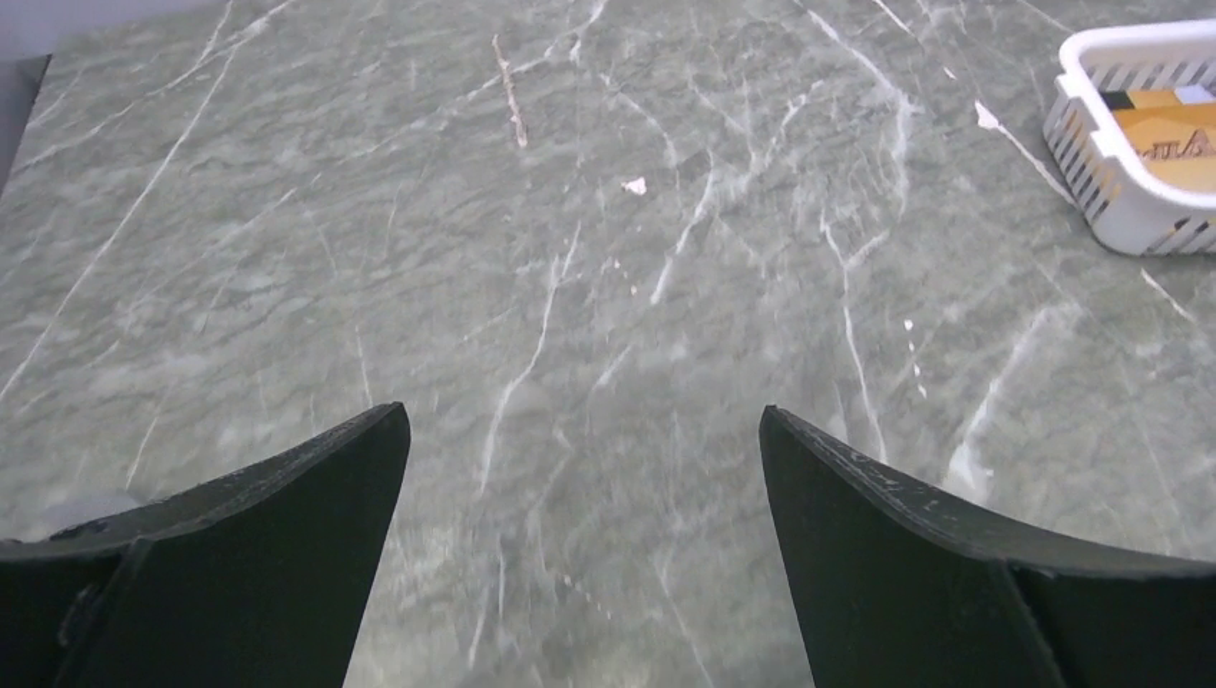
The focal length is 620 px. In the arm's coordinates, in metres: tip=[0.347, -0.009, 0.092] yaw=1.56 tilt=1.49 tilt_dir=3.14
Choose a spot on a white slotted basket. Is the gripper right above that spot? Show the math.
White slotted basket: at (1150, 218)
Where the gripper would land: (609, 525)
Error right in the image ≈ 0.209 m
Error up in the image ≈ 0.104 m
Image right, in the arm's axes = (cos(yaw), sin(yaw)) = (cos(1.56), sin(1.56)) = (0.011, 1.000)
Image up, in the arm's axes = (-sin(yaw), cos(yaw)) = (-1.000, 0.011)
Move = error right × image right + error up × image up = 0.209 × (0.011, 1.000) + 0.104 × (-1.000, 0.011) = (-0.102, 0.210) m
Goal = tip + move = (0.347, -0.009) + (-0.102, 0.210) = (0.245, 0.201) m
Distance to move = √((-0.102)² + 0.210²) = 0.233 m
Lined up (within 0.02 m)? 0.233 ≥ 0.02, so no
